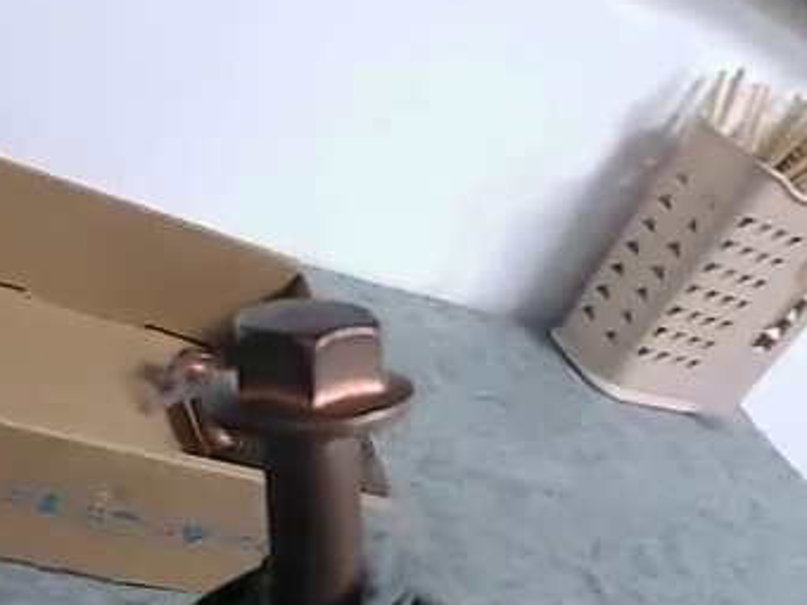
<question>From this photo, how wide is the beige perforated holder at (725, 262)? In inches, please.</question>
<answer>4.5 inches</answer>
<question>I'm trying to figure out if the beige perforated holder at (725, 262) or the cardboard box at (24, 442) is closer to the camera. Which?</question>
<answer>The cardboard box</answer>
